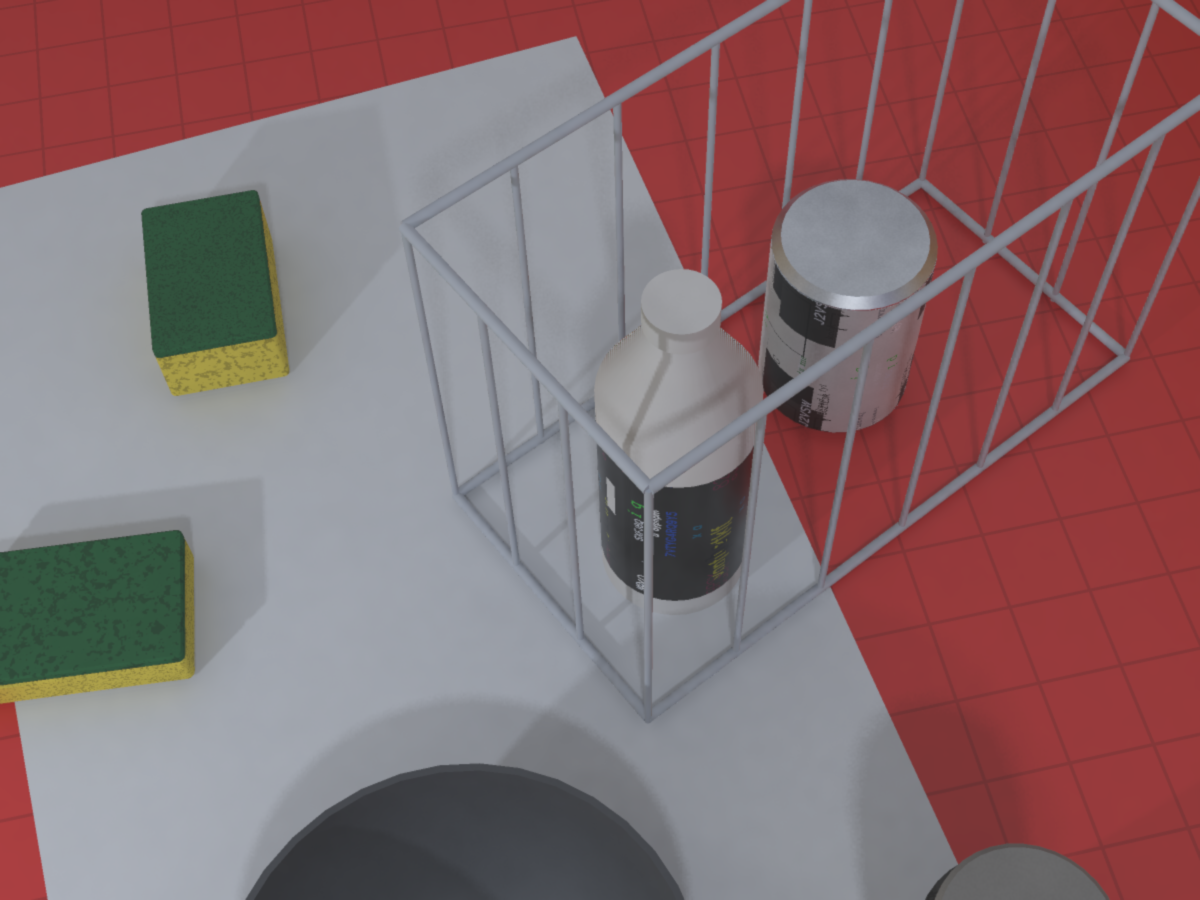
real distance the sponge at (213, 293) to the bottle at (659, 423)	28.5 cm
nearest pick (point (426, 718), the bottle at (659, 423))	the bottle at (659, 423)
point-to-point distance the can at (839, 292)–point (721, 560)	12.8 cm
